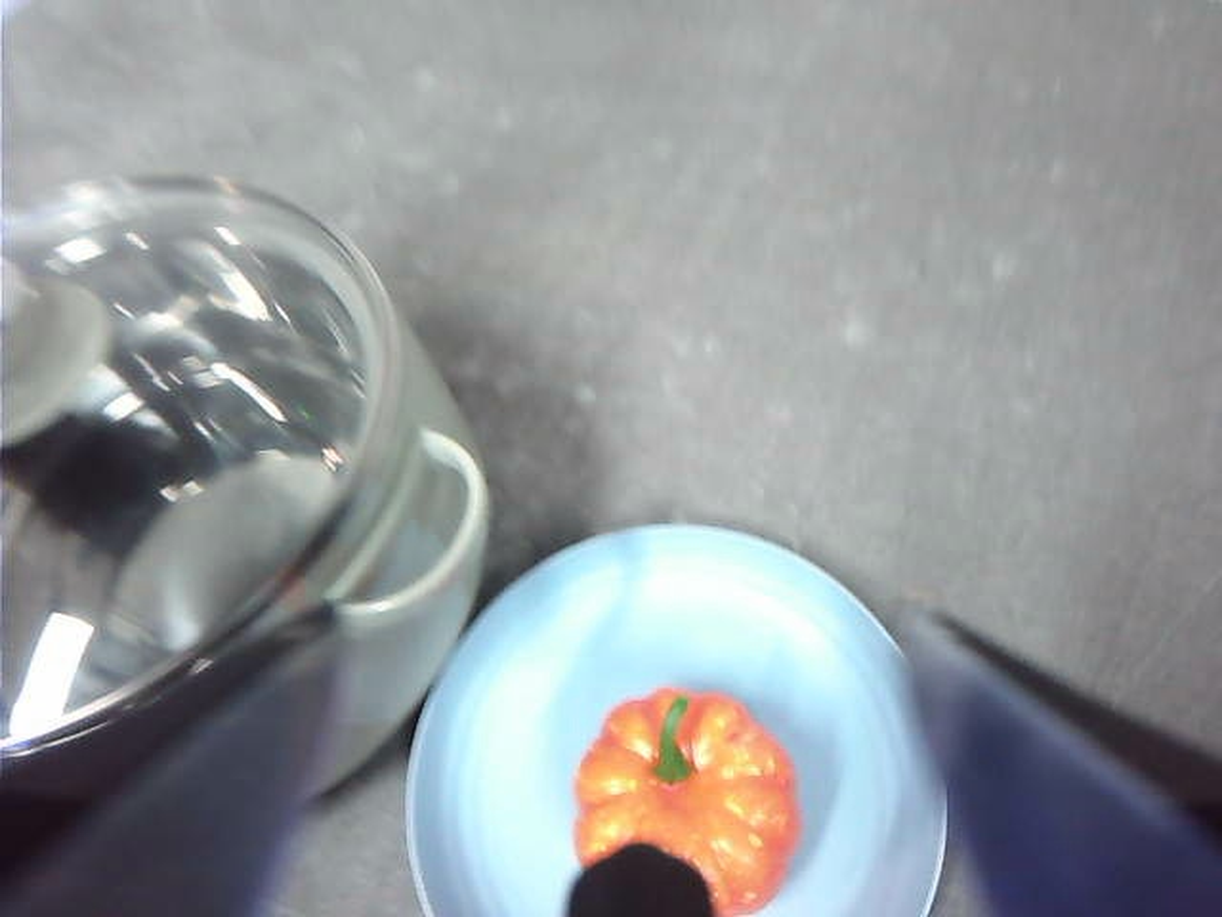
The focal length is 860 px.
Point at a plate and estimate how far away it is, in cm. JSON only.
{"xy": [556, 669], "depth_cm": 36.9}
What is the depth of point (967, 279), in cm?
45.9
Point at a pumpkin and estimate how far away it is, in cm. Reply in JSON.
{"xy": [686, 791], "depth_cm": 28.6}
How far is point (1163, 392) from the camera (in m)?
0.408
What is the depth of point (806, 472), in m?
0.409
